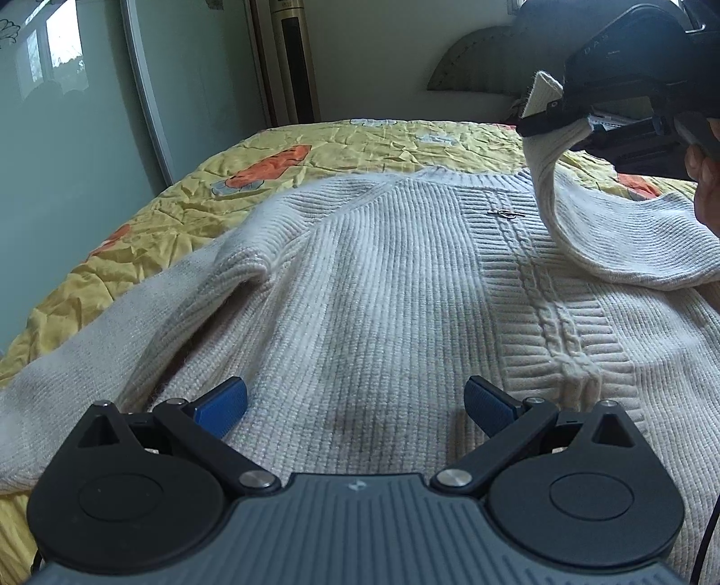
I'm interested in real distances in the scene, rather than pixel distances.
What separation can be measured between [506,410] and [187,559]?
100 millimetres

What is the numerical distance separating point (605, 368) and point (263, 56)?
1.667m

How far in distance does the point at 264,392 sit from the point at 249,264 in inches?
2.80

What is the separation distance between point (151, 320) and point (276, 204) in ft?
0.443

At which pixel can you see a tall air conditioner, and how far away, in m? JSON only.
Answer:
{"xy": [293, 68], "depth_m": 1.080}

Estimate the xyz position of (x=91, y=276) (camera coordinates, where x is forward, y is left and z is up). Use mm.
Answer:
(287, 293, 25)

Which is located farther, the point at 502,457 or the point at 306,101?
the point at 306,101

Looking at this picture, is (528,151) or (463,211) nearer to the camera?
(528,151)

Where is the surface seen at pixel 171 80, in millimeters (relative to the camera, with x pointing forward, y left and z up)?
(750, 564, 666)

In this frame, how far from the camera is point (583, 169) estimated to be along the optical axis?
0.415 metres

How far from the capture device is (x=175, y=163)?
2.799 feet

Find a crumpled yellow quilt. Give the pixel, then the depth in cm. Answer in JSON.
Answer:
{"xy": [216, 194], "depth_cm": 40.1}

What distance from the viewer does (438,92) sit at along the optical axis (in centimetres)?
123.4

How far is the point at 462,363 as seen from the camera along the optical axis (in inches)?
6.78

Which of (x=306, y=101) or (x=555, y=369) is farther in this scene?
(x=306, y=101)

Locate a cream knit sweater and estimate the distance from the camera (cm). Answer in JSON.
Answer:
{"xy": [383, 279], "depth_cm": 23.3}

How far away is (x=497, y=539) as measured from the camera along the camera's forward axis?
0.041 m

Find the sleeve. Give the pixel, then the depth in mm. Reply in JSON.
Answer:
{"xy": [581, 234], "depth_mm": 226}

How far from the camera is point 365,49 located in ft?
3.783

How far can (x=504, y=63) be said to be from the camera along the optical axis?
107.5 cm

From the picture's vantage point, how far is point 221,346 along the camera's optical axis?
0.175 meters

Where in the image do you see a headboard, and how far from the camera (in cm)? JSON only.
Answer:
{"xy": [473, 63], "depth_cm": 111.3}
